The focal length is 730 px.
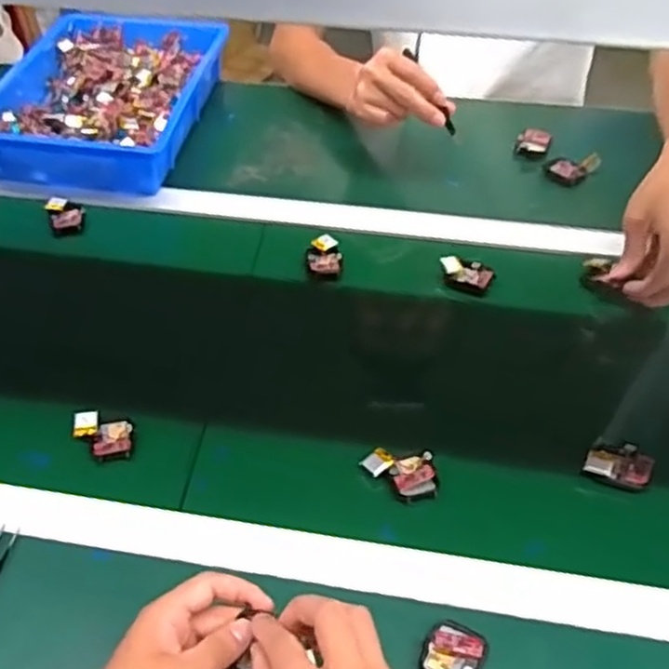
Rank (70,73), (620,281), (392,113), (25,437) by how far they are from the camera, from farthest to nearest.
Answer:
(70,73), (392,113), (620,281), (25,437)

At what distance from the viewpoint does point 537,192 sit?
925mm

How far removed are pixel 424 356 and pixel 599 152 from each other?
508 mm

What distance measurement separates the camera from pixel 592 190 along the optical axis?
89.7cm

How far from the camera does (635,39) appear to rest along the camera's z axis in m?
0.29

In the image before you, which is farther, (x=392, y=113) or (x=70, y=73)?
(x=70, y=73)

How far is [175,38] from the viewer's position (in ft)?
3.40

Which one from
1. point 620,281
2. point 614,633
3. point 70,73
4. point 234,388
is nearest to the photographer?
point 614,633

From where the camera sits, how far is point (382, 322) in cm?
121.9

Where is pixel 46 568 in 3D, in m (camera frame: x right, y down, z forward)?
(-0.211, 0.172, 0.495)

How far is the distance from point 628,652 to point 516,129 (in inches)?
25.90

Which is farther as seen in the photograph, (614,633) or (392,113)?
(392,113)

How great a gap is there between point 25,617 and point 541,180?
749 millimetres

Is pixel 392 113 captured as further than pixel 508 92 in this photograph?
No

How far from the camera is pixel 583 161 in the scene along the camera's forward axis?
2.975 ft

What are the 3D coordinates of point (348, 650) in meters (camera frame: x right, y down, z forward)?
(0.008, 0.170, 0.373)

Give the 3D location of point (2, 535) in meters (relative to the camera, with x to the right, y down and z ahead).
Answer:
(-0.246, 0.149, 0.501)

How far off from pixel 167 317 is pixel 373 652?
0.93 m

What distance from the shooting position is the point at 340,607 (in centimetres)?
39.1

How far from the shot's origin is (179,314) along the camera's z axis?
1.25 m

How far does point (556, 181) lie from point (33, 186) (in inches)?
23.96

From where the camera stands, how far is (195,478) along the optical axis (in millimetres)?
565

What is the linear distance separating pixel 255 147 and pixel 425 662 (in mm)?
659
